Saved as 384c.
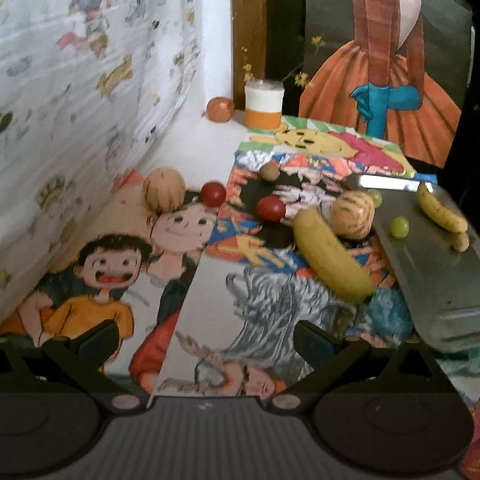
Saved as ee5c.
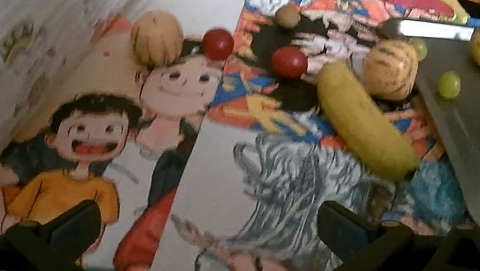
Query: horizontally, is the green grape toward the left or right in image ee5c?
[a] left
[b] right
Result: b
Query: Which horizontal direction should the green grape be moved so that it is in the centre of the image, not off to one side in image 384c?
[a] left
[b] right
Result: a
